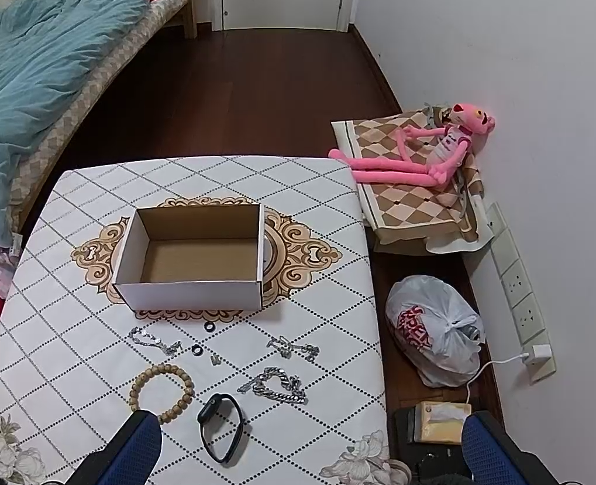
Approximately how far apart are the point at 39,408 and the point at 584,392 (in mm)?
876

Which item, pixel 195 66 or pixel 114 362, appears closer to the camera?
pixel 114 362

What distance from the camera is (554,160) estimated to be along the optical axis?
58.5 cm

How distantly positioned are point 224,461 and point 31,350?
321 millimetres

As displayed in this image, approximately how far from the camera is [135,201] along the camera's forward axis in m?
0.56

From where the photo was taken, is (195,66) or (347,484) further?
(195,66)

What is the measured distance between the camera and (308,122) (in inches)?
59.16

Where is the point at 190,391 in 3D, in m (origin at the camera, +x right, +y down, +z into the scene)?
(-0.125, 0.167, 0.376)

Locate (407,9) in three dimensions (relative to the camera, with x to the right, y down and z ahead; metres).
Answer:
(0.447, -1.041, 1.282)

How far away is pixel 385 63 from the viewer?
165.5 cm

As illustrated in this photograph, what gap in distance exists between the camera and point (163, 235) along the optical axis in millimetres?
502

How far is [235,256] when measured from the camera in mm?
498

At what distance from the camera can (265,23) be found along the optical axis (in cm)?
222.4

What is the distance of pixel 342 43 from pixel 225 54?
770 millimetres

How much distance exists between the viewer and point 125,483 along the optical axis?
0.235 feet

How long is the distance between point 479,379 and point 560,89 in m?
0.73

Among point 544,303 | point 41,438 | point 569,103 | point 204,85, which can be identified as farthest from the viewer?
point 204,85

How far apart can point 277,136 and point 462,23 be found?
829 mm

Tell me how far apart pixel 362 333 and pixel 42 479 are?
0.46 meters

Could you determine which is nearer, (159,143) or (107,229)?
(107,229)

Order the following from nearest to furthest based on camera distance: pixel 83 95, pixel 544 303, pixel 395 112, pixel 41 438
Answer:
pixel 41 438, pixel 544 303, pixel 83 95, pixel 395 112

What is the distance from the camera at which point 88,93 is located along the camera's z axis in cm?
86.2

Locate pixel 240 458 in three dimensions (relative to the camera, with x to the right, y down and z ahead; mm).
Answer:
(-66, 231, 338)
